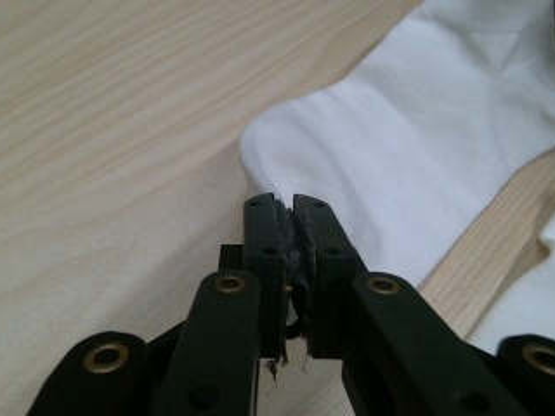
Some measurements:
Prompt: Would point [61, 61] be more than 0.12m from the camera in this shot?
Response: yes

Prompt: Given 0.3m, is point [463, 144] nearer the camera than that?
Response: yes

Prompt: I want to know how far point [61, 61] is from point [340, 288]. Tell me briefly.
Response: roughly 0.161m

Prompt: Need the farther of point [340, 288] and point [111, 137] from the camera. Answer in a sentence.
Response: My answer is point [111, 137].

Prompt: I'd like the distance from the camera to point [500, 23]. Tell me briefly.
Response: About 0.173m.

